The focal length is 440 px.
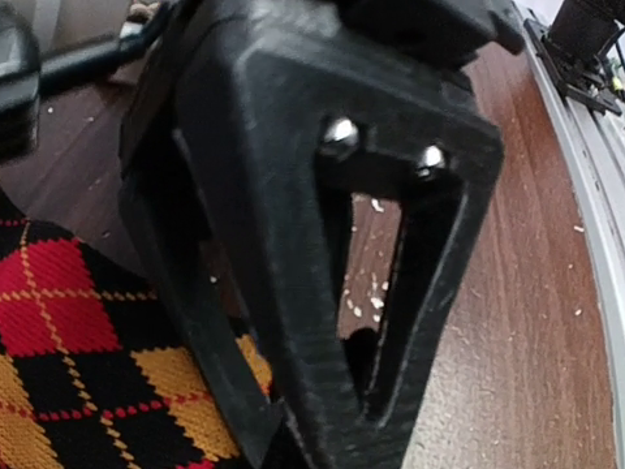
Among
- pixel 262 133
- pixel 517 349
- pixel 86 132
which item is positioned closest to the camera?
pixel 262 133

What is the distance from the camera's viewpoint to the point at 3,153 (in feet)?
0.219

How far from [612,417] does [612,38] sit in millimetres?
360

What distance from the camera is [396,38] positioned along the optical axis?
7.2 cm

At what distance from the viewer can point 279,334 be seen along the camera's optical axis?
6.3cm

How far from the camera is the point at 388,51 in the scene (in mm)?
69

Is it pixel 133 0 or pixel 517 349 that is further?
pixel 517 349

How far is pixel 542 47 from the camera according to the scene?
14.61 inches

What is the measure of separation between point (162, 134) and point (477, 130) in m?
0.065

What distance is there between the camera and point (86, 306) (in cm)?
10.8

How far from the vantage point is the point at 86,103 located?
192 millimetres

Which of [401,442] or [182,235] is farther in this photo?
[182,235]

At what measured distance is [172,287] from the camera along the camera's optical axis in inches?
3.77

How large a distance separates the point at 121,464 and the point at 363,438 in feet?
0.196

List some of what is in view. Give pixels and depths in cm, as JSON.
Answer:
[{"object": "socks", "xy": [44, 340], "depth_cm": 9.9}]

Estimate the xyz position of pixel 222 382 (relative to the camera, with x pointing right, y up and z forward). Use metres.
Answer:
(-0.021, -0.034, 0.096)

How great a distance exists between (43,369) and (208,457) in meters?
0.049

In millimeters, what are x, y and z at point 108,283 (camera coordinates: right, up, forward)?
(-58, -13, 114)
